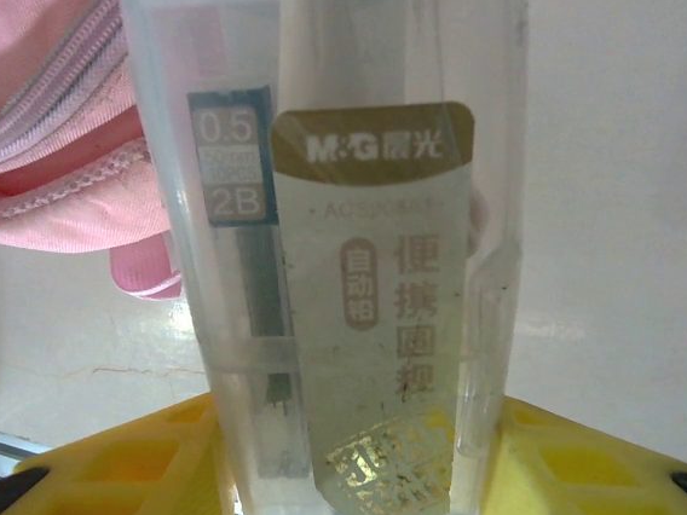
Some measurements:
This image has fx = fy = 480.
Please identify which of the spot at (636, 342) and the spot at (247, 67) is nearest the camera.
the spot at (247, 67)
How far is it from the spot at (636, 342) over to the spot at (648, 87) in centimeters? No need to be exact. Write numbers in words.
nine centimetres
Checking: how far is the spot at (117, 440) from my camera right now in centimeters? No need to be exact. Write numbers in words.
seven centimetres
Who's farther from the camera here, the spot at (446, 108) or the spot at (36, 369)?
the spot at (36, 369)
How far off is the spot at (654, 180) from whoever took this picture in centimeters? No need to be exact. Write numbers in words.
fifteen centimetres
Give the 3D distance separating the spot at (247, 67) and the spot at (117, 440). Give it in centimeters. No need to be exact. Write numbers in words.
six centimetres
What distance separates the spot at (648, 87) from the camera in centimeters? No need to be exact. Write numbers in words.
fourteen centimetres
